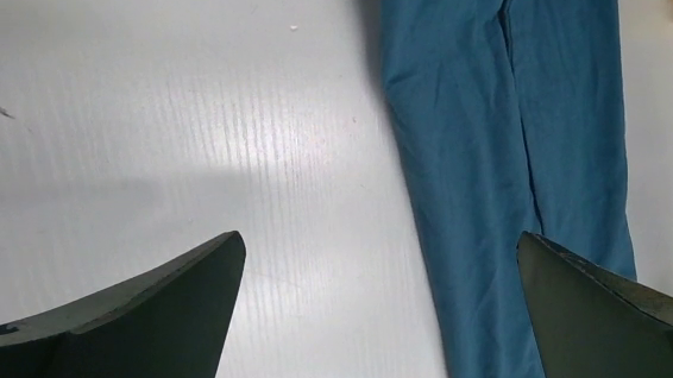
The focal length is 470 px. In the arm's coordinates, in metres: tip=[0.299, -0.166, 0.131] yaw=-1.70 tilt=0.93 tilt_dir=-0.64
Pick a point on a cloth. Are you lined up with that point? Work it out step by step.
Cloth: pixel (501, 10)
Spot straight below the gripper: (259, 199)
Gap right in the image: about 0.169 m
Gap up in the image: about 0.121 m
Image right, in the arm's axes = (cos(yaw), sin(yaw)) = (cos(-1.70), sin(-1.70)) = (-0.129, -0.992)
Image up, in the arm's axes = (-sin(yaw), cos(yaw)) = (0.992, -0.129)
Move = gap right * image right + gap up * image up = 0.169 * (-0.129, -0.992) + 0.121 * (0.992, -0.129) = (0.098, -0.183) m
Target = tip + move = (0.299, -0.166) + (0.098, -0.183) = (0.397, -0.349) m
Length of the move = sqrt(0.098^2 + (-0.183)^2) = 0.208 m
Lined up (within 0.02 m)? 0.208 >= 0.02, so no
